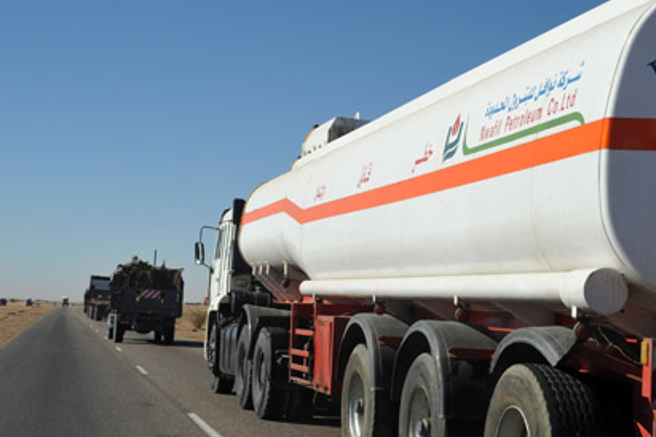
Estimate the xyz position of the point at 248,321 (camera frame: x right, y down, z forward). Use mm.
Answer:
(-1183, 1526, 13545)

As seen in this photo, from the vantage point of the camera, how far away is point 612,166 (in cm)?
515

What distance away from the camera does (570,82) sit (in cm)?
566

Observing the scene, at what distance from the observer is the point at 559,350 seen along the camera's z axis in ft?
18.1

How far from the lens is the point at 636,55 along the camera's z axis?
5192mm

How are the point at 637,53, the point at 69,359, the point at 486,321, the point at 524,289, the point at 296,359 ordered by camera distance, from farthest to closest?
the point at 69,359
the point at 296,359
the point at 486,321
the point at 524,289
the point at 637,53

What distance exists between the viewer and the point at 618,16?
221 inches

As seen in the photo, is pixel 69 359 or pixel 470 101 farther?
pixel 69 359

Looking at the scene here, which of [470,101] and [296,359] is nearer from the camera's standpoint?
[470,101]

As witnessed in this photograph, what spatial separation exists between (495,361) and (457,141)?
186cm

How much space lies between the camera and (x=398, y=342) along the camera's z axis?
8.44 meters

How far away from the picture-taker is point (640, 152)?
5.15 meters

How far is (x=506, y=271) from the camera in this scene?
654 centimetres

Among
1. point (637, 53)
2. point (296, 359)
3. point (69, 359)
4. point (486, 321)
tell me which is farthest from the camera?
point (69, 359)

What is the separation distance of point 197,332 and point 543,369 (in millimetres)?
41940

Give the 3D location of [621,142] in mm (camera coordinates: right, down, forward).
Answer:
(1608, -416, 5155)

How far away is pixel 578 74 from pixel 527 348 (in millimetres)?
1780

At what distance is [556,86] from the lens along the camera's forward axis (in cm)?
583

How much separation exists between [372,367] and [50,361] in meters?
15.2

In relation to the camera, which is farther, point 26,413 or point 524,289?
point 26,413

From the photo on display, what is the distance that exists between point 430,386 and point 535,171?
2.02 m

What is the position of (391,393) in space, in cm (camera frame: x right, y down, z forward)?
(56, 154, 812)

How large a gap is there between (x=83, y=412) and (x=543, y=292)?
799cm
